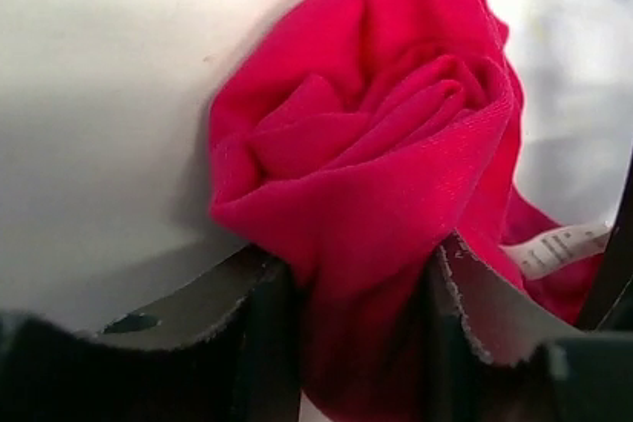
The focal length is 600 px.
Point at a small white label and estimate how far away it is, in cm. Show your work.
Pixel: (543, 255)
Opposite edges: (552, 229), (565, 265)
Apparent span = sqrt((565 - 552)^2 + (265 - 229)^2) = 38 px
Real span ≈ 1.3 cm
Depth = focal length * real span / apparent span = 600 * 1.3 / 38 = 20.5 cm
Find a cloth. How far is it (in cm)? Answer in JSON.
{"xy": [367, 132], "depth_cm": 13.3}
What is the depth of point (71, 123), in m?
0.116
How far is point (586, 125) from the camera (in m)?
0.300
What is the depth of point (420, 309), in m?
0.121
